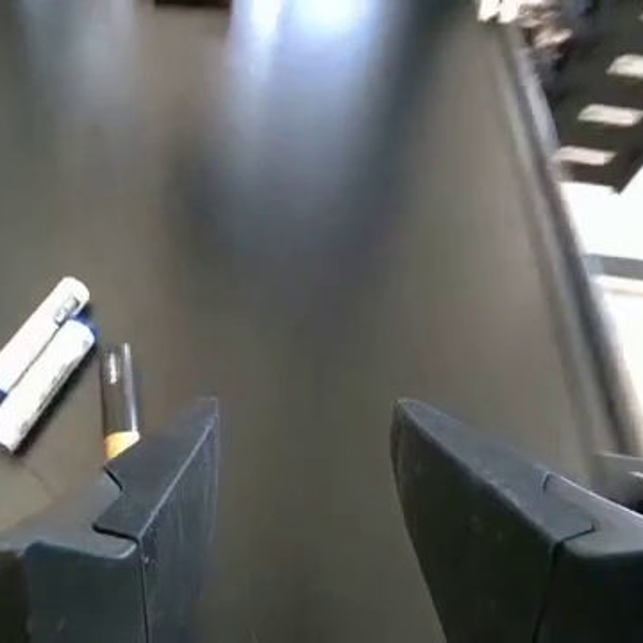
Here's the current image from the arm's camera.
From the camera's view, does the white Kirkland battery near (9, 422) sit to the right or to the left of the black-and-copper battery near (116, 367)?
left
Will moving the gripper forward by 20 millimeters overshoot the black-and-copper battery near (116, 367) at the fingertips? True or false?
false
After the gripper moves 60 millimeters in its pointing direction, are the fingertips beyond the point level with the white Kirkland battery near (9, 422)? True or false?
true
